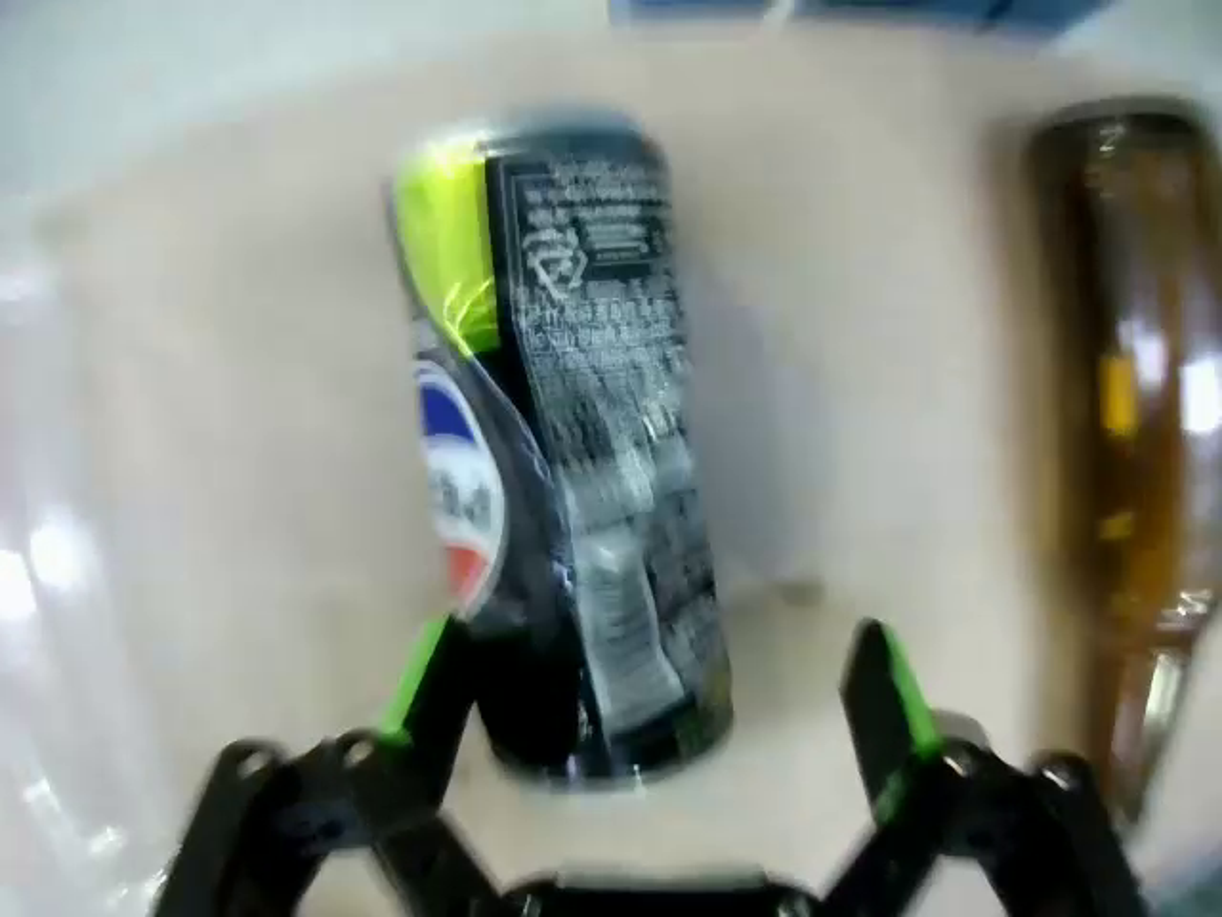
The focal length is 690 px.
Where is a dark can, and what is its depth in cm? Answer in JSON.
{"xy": [531, 224], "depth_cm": 9.8}
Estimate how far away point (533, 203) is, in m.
0.10
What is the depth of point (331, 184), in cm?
14.0
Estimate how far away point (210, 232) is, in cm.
14.1
